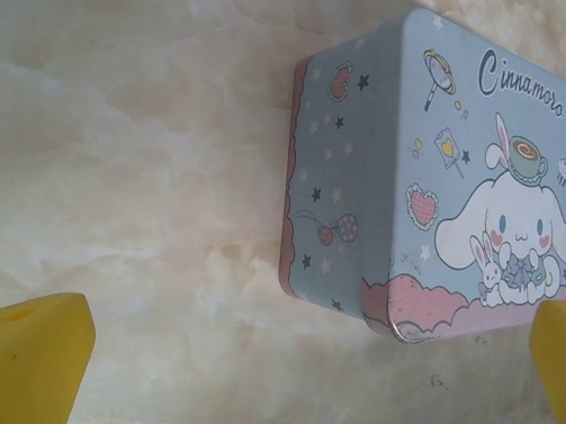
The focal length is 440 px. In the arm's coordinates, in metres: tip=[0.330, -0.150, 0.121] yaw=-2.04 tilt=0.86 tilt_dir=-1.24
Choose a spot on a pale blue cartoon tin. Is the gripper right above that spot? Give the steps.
Pale blue cartoon tin: at (440, 209)
Going straight down, the gripper lands at: (143, 266)
Error right in the image ≈ 0.088 m
Error up in the image ≈ 0.025 m
Image right, in the arm's axes = (cos(yaw), sin(yaw)) = (cos(-2.04), sin(-2.04)) = (-0.452, -0.892)
Image up, in the arm's axes = (-sin(yaw), cos(yaw)) = (0.892, -0.452)
Move = error right × image right + error up × image up = 0.088 × (-0.452, -0.892) + 0.025 × (0.892, -0.452) = (-0.017, -0.090) m
New position = tip + move = (0.330, -0.150) + (-0.017, -0.090) = (0.313, -0.240) m
Length of the move = √((-0.017)² + (-0.090)²) = 0.092 m
Lined up (within 0.02 m)? 0.092 ≥ 0.02, so no
